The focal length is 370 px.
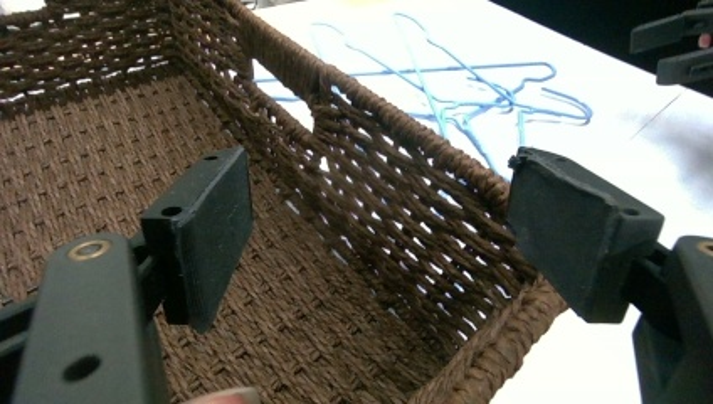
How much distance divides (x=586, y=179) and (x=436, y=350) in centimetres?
15.0

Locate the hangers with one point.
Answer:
(471, 101)

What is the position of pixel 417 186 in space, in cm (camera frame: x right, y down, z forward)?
(2.8, -0.7, 16.8)

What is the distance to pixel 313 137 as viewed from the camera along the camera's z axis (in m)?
0.218

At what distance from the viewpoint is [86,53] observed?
1.019 feet

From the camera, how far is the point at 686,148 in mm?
388

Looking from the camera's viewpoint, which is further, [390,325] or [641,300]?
[390,325]

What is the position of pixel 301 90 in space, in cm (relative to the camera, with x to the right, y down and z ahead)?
(-3.2, -6.5, 21.0)

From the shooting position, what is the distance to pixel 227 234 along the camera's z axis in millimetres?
93

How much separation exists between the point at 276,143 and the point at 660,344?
223 millimetres

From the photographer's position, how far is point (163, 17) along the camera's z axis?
0.331 meters

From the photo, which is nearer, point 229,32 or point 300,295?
point 300,295

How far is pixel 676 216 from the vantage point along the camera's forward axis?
0.316 meters

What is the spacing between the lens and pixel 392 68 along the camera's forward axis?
428 millimetres

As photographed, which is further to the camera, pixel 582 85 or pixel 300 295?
pixel 582 85

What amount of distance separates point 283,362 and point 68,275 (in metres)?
0.149

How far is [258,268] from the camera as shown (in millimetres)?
228

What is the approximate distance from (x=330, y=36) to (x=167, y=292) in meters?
0.453
